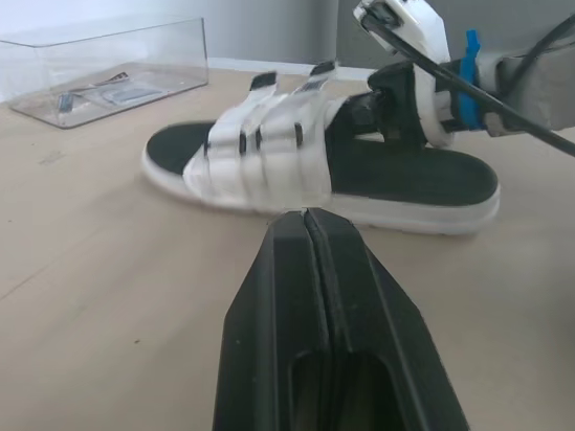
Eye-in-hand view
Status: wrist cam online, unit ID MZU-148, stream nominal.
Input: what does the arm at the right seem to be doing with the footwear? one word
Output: Grasping
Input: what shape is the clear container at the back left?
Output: It's a rectangular open box.
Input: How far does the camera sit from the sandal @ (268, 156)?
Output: 28.1 cm.
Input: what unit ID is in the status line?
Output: Unit ID MZU-148
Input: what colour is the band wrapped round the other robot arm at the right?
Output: The band is blue.
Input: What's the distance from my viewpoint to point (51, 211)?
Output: 30.7 cm.
